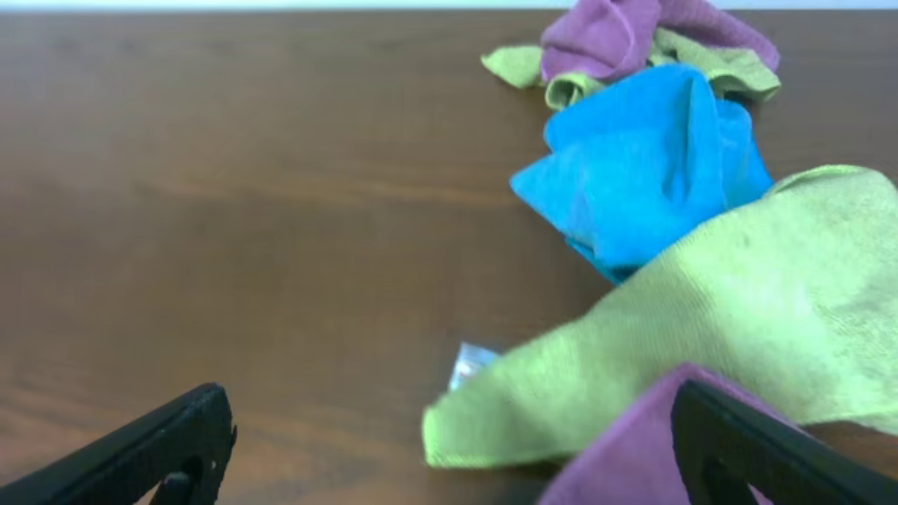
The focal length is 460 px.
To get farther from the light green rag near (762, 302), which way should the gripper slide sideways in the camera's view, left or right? Left.
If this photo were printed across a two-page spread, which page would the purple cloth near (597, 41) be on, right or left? Right.
